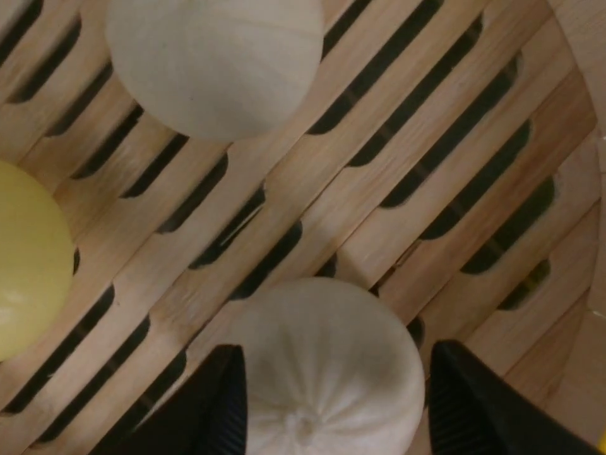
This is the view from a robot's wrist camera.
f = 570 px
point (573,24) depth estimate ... 142 mm
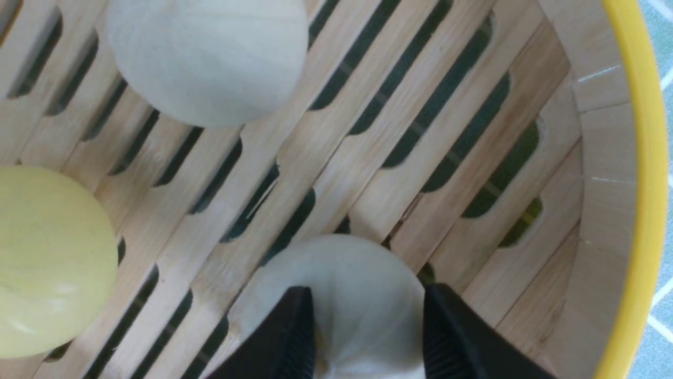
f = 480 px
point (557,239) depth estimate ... 141 mm
